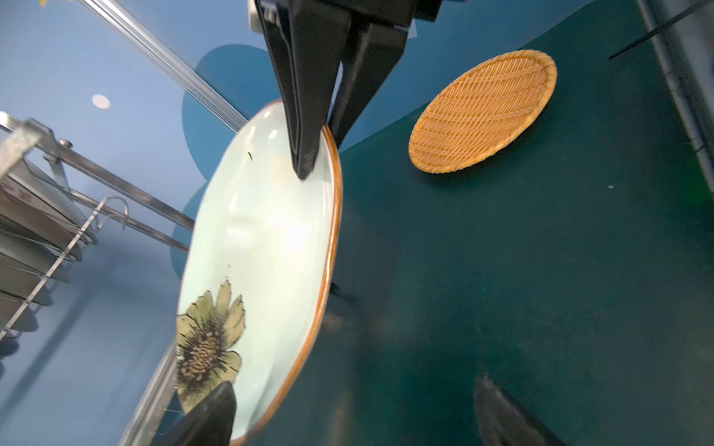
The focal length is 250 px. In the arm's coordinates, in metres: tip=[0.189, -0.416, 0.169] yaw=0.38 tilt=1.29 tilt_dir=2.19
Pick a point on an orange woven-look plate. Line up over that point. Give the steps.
Orange woven-look plate: pixel (494, 101)
Spot straight below the gripper: (485, 431)
Offset right in the picture ≈ 0.132 m
Offset up in the picture ≈ 0.321 m
Picture right, in the arm's axes = (cos(yaw), sin(yaw)) = (cos(0.38), sin(0.38)) = (0.929, 0.371)
Picture up, in the arm's axes = (-sin(yaw), cos(yaw)) = (-0.371, 0.929)
Move = offset right × picture right + offset up × picture up = 0.132 × (0.929, 0.371) + 0.321 × (-0.371, 0.929) = (0.004, 0.347) m
Target = tip + move = (0.189, -0.416) + (0.004, 0.347) = (0.193, -0.069) m
Distance to move = √(0.004² + 0.347²) = 0.347 m
Lined up already (within 0.02 m)? 0.347 ≥ 0.02, so no
